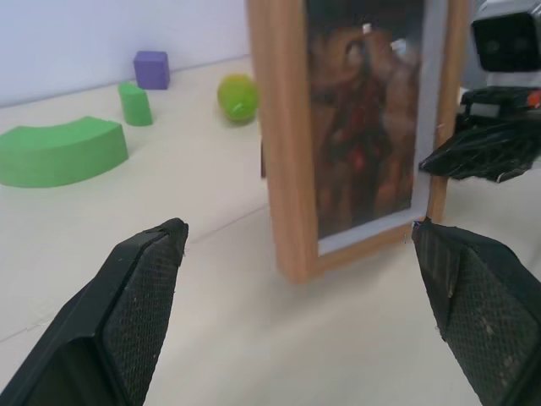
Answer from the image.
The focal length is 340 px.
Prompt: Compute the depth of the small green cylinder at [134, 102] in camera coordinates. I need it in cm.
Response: 49.1

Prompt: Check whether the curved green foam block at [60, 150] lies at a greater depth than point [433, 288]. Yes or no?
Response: Yes.

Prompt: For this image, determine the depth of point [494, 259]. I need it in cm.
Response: 7.0

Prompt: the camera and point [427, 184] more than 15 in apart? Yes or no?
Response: No.

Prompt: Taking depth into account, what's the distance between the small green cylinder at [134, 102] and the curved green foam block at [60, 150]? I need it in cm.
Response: 15.7

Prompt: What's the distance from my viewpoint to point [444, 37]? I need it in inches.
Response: 7.5

